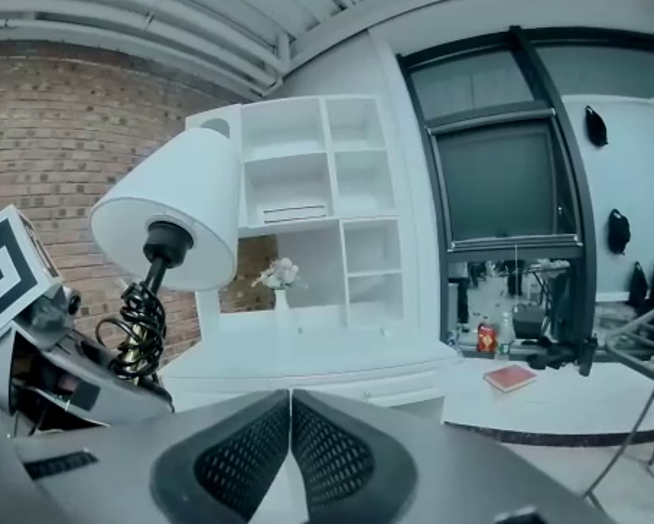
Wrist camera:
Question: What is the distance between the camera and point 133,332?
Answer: approximately 13.1 centimetres

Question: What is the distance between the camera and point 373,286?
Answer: approximately 132.5 centimetres

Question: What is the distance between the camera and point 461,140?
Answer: approximately 130.5 centimetres

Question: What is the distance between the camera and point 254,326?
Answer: approximately 108.0 centimetres

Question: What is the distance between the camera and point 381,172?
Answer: approximately 107.8 centimetres

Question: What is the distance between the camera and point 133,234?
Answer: approximately 16.8 centimetres

